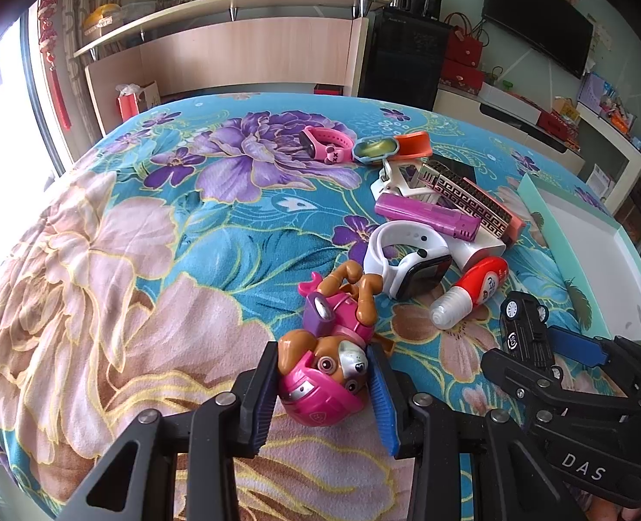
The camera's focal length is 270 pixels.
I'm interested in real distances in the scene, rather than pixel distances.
point-to-point distance the spot at <333, 184>–the spot at <366, 76>	1.220 m
nearer to lens (the spot at <185, 313> / the spot at <156, 123>)	the spot at <185, 313>
depth order the spot at <366, 76> vs the spot at <309, 279> - farther	the spot at <366, 76>
the spot at <333, 184> camera range	0.222 m
